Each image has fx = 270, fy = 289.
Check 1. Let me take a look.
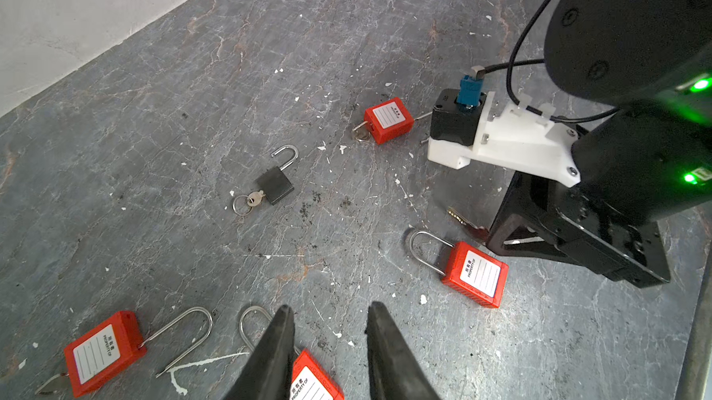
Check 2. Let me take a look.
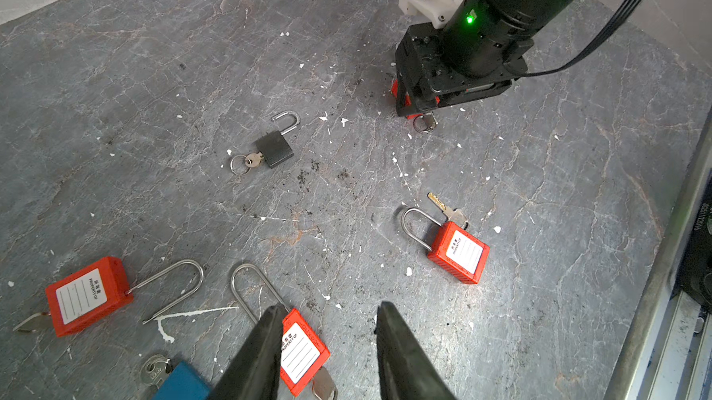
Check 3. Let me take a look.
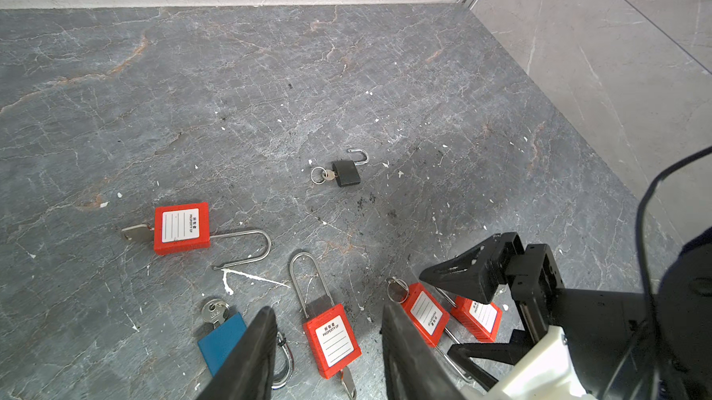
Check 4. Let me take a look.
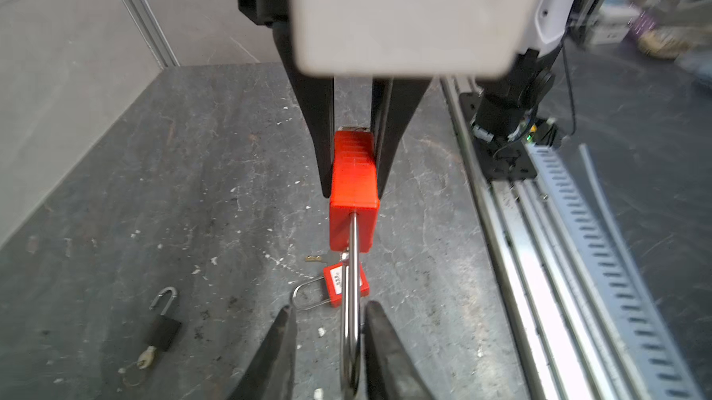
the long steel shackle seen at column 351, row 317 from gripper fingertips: 0.4 inches
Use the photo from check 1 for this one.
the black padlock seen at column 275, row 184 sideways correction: Left 2.1 inches
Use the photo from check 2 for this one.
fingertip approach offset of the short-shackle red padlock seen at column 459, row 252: 5.2 inches
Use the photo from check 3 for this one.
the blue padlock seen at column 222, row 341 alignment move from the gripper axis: Left 3.5 inches, down 5.2 inches
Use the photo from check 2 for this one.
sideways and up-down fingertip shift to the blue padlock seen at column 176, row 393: Left 4.5 inches, down 5.6 inches
